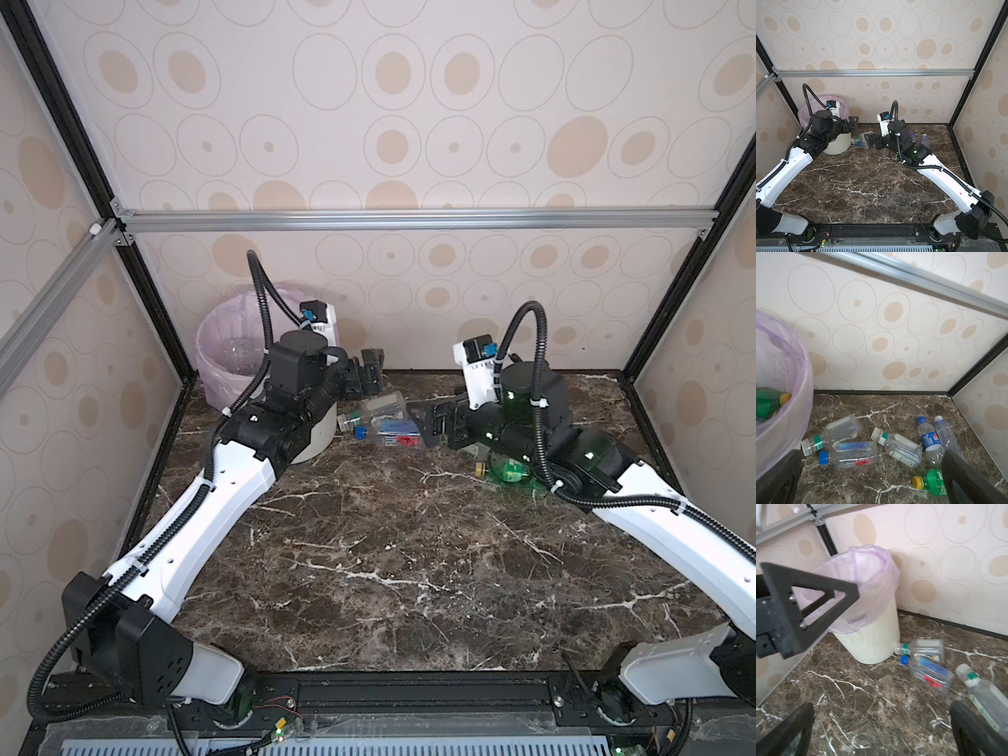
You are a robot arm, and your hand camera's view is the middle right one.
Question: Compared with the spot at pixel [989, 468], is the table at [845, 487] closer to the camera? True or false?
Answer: true

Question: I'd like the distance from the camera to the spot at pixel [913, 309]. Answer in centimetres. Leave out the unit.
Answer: 43.7

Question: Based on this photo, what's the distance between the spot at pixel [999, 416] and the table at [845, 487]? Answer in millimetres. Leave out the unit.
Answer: 694

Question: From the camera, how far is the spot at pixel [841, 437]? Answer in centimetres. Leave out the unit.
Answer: 39.7

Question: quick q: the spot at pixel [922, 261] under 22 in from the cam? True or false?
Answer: true

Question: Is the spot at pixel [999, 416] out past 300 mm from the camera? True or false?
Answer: true

